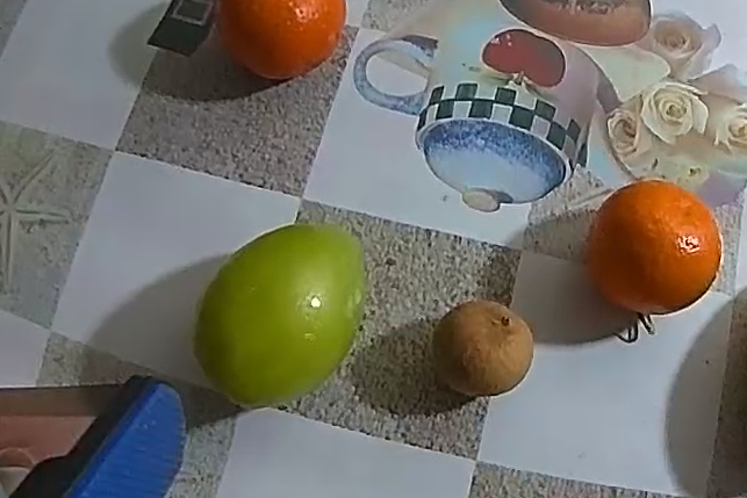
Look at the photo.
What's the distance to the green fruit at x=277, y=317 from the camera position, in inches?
Close to 6.3 inches.

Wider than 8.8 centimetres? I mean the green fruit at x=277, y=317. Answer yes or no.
No

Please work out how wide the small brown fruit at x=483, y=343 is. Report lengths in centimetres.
About 2.5 centimetres across.

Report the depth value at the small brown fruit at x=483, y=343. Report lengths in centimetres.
Depth: 17.1 centimetres.

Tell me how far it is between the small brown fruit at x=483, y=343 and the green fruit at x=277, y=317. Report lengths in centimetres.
5.0 centimetres

